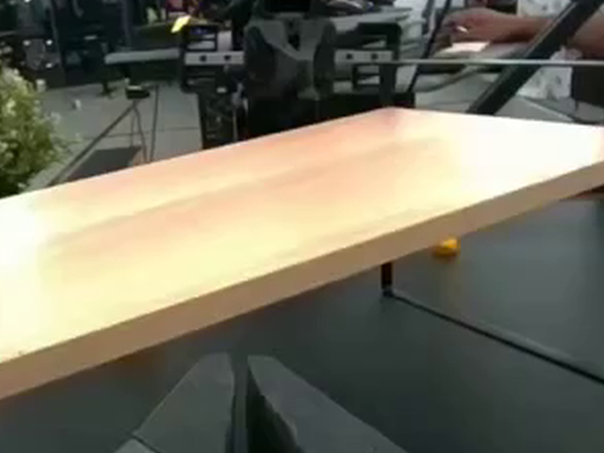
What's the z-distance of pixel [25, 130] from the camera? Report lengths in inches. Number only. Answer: 23
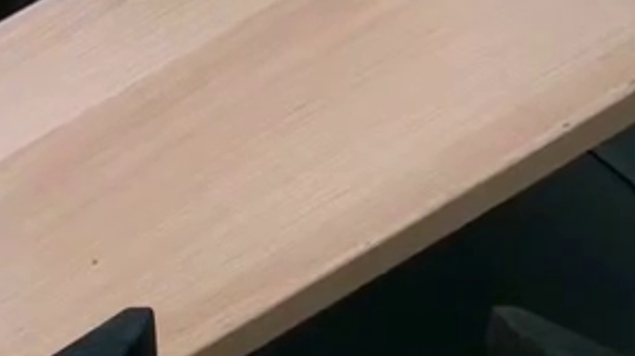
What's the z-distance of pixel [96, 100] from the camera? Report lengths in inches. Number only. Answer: 9
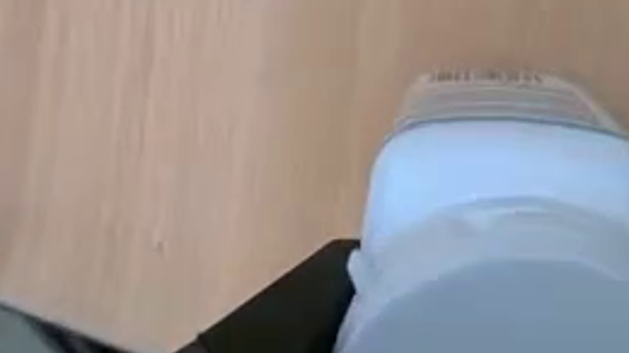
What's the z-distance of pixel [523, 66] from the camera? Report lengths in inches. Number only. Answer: 6
